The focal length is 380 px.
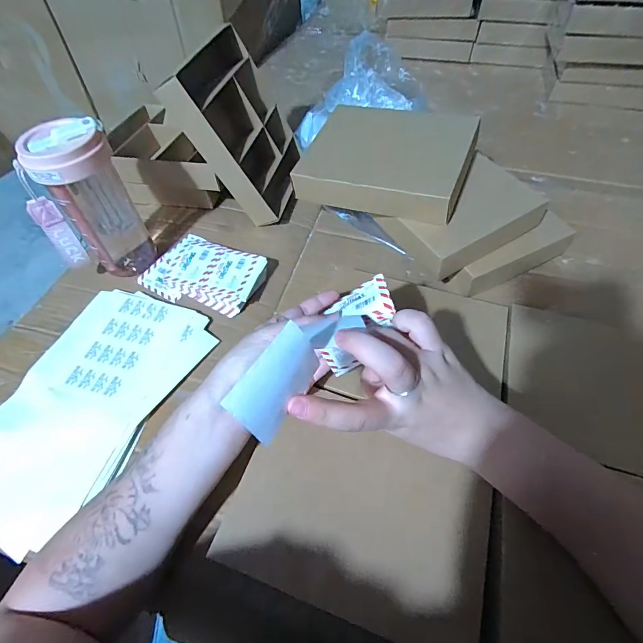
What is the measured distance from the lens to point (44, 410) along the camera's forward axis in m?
0.388

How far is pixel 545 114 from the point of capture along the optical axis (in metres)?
0.752

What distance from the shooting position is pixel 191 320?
457mm

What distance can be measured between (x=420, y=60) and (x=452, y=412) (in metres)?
0.960

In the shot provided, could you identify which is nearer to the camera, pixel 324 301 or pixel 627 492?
pixel 627 492

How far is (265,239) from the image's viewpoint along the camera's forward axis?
0.547 meters

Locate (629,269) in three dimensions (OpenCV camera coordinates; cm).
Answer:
(41.0, -6.9, 50.6)

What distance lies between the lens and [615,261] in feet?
1.714

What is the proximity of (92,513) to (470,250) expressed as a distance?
447 millimetres

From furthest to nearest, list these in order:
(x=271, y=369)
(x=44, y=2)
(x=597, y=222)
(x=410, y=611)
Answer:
1. (x=44, y=2)
2. (x=597, y=222)
3. (x=410, y=611)
4. (x=271, y=369)

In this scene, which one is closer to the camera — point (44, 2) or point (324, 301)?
point (324, 301)

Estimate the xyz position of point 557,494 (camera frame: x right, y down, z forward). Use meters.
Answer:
(0.173, 0.127, 0.279)

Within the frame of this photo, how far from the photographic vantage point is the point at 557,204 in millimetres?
601

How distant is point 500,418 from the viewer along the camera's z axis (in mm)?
284

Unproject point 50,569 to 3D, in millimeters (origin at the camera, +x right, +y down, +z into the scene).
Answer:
(-193, 177, 271)

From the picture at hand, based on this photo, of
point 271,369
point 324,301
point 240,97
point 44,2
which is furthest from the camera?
point 44,2

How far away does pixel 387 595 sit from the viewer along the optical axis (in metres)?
0.276

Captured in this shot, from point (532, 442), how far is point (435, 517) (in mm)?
95

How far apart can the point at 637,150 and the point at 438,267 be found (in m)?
0.549

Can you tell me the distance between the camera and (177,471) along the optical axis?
0.962ft

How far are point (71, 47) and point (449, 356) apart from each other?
0.967 meters

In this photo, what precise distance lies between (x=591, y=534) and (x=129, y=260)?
558 mm

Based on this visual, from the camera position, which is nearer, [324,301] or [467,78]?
[324,301]
